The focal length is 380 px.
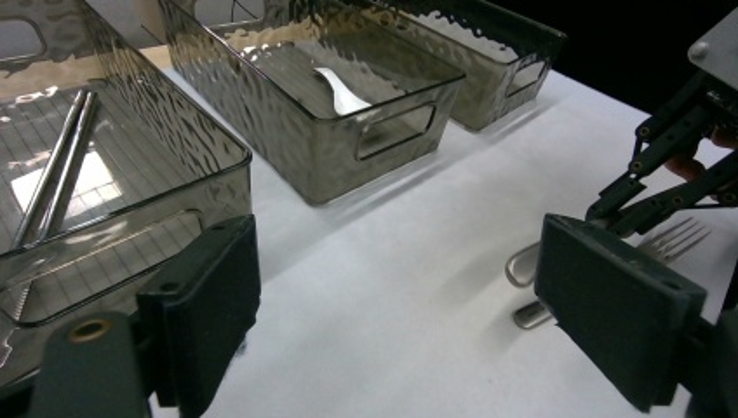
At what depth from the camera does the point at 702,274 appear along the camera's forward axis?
0.300 metres

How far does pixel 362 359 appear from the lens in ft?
0.685

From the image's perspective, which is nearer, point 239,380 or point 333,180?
point 239,380

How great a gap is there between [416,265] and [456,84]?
15.1 centimetres

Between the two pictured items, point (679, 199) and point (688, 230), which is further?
point (688, 230)

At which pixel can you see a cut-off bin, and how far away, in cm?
(221, 145), 22.0 cm

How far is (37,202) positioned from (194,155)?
0.098 meters

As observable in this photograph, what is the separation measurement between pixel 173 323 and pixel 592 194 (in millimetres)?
379

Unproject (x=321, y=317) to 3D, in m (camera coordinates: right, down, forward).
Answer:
(-0.028, 0.064, 0.223)

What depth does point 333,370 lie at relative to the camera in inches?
7.96

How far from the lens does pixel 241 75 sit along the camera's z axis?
28.0cm

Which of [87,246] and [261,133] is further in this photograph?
[261,133]

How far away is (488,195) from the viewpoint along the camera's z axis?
1.072 ft

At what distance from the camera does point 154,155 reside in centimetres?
29.2

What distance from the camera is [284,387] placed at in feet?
0.629

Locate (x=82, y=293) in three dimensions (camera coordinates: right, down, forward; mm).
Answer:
(-158, 46, 207)

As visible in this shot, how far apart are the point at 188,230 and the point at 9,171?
0.451 ft

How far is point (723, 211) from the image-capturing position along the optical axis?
36.6 centimetres
